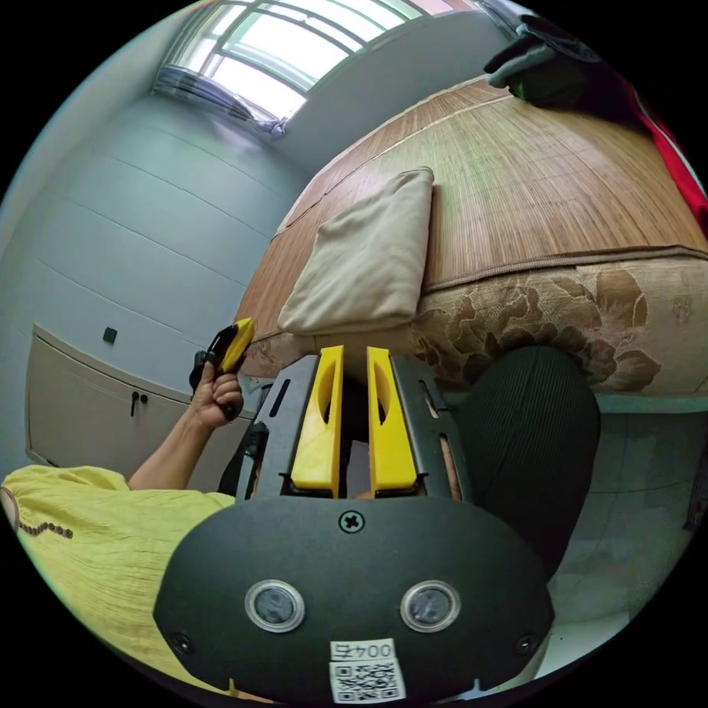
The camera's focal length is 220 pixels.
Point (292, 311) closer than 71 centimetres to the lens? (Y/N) Y
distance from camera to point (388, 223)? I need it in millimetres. approximately 293 millimetres
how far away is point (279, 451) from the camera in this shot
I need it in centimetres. approximately 6.7 centimetres
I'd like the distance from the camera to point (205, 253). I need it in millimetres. approximately 1404 millimetres
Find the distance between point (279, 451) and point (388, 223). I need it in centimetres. approximately 33.4 centimetres
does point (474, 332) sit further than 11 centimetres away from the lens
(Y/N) Y
